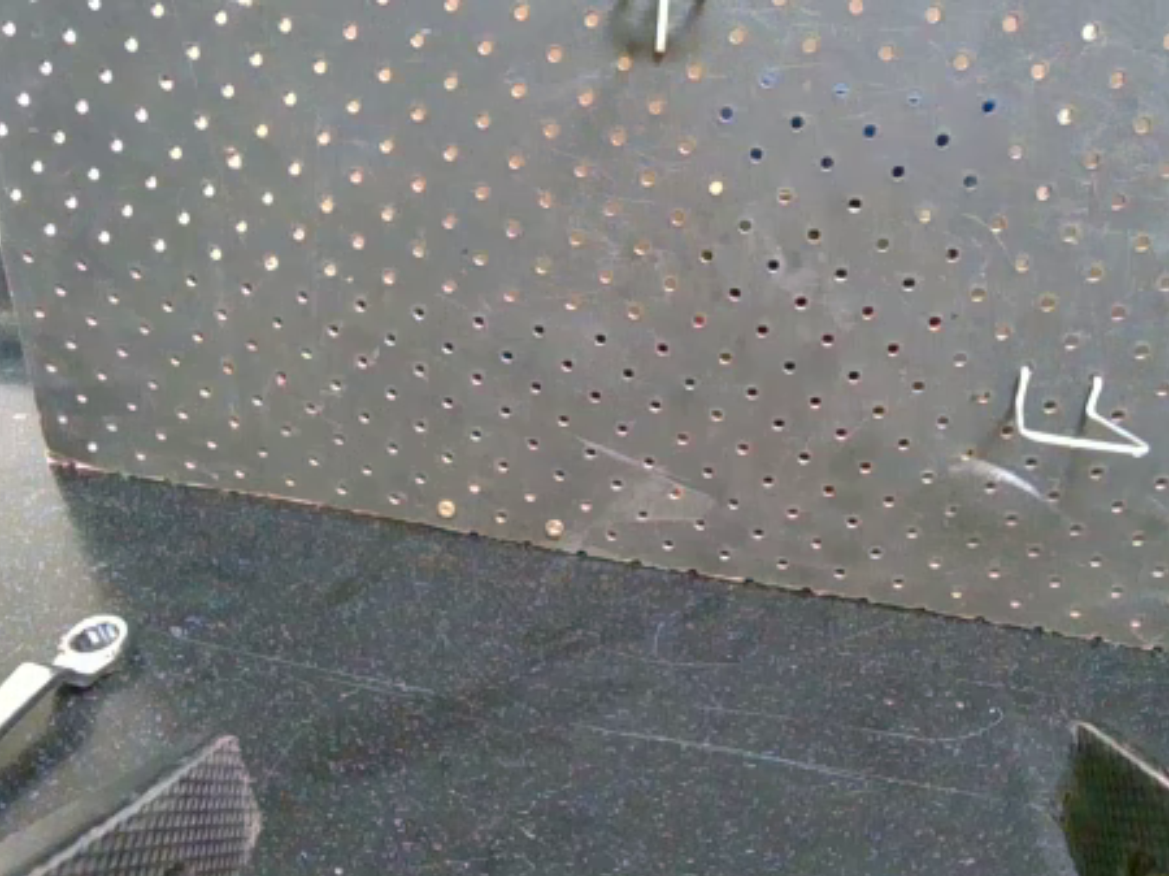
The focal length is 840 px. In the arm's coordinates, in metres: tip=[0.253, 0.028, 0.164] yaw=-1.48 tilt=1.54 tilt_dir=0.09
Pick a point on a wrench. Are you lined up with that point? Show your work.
Wrench: at (92, 645)
Going straight down, the gripper lands: below the image
Gap right in the image ≈ -0.198 m
Gap up in the image ≈ 0.163 m
Image right, in the arm's axes = (cos(yaw), sin(yaw)) = (cos(-1.48), sin(-1.48)) = (0.091, -0.996)
Image up, in the arm's axes = (-sin(yaw), cos(yaw)) = (0.996, 0.091)
Move = gap right * image right + gap up * image up = -0.198 * (0.091, -0.996) + 0.163 * (0.996, 0.091) = (0.144, 0.212) m
Goal = tip + move = (0.253, 0.028) + (0.144, 0.212) = (0.397, 0.240) m
Distance to move = sqrt(0.144^2 + 0.212^2) = 0.256 m
Lined up (within 0.02 m)? 0.256 >= 0.02, so no
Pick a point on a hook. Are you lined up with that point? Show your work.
Hook: at (1136, 445)
Going straight down, the gripper lands: below the image
Gap right in the image ≈ 0.189 m
Gap up in the image ≈ 0.240 m
Image right, in the arm's axes = (cos(yaw), sin(yaw)) = (cos(-1.48), sin(-1.48)) = (0.091, -0.996)
Image up, in the arm's axes = (-sin(yaw), cos(yaw)) = (0.996, 0.091)
Move = gap right * image right + gap up * image up = 0.189 * (0.091, -0.996) + 0.240 * (0.996, 0.091) = (0.256, -0.166) m
Goal = tip + move = (0.253, 0.028) + (0.256, -0.166) = (0.509, -0.138) m
Distance to move = sqrt(0.256^2 + (-0.166)^2) = 0.305 m
Lined up (within 0.02 m)? 0.305 >= 0.02, so no
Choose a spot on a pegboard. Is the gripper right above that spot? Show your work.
Pegboard: at (479, 271)
Going straight down, the gripper lands: below the image
Gap right in the image ≈ -0.079 m
Gap up in the image ≈ 0.266 m
Image right, in the arm's axes = (cos(yaw), sin(yaw)) = (cos(-1.48), sin(-1.48)) = (0.091, -0.996)
Image up, in the arm's axes = (-sin(yaw), cos(yaw)) = (0.996, 0.091)
Move = gap right * image right + gap up * image up = -0.079 * (0.091, -0.996) + 0.266 * (0.996, 0.091) = (0.258, 0.103) m
Goal = tip + move = (0.253, 0.028) + (0.258, 0.103) = (0.511, 0.131) m
Distance to move = sqrt(0.258^2 + 0.103^2) = 0.278 m
Lined up (within 0.02 m)? 0.278 >= 0.02, so no
